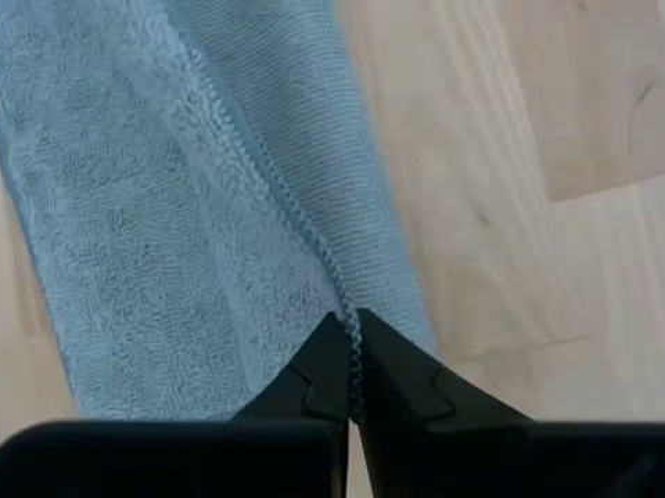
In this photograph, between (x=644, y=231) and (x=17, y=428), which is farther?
(x=17, y=428)

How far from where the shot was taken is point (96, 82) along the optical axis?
0.177 meters

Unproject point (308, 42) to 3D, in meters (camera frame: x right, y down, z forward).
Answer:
(-0.009, -0.075, 0.162)

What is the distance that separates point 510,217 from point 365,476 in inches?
4.16

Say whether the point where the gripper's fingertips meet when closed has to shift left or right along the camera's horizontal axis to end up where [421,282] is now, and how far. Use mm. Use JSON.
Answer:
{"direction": "right", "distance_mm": 29}

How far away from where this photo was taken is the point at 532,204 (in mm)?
159

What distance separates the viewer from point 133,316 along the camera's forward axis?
0.567 ft

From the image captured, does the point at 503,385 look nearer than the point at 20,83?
Yes

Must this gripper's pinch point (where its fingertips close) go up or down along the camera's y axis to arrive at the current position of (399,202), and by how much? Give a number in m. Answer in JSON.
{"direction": "up", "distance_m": 0.036}

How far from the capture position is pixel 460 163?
0.162 m

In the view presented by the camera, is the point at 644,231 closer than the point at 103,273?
Yes

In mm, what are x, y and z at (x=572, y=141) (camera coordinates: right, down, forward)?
(82, -37, 158)

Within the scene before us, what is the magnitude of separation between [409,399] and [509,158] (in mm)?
121

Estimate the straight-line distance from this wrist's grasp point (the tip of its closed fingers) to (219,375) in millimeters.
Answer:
80

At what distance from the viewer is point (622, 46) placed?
0.158 m

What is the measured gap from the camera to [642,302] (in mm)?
153

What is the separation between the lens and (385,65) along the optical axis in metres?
0.167

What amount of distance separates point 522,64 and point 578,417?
0.401ft

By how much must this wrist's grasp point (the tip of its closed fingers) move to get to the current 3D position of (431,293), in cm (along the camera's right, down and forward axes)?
(3.2, -0.3, 5.2)

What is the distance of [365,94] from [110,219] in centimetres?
11.2

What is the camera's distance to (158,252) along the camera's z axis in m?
0.173

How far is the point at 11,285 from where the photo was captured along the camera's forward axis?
7.14 inches

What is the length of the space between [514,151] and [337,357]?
0.381 ft

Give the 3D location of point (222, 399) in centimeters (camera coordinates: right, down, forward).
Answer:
(-4.2, 5.7, 16.8)
